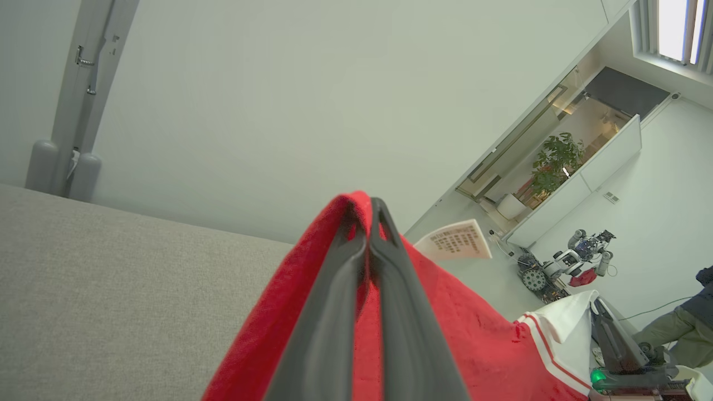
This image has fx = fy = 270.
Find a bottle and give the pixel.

Not visible.

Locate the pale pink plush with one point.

Pale pink plush not visible.

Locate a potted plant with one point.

(553, 161)

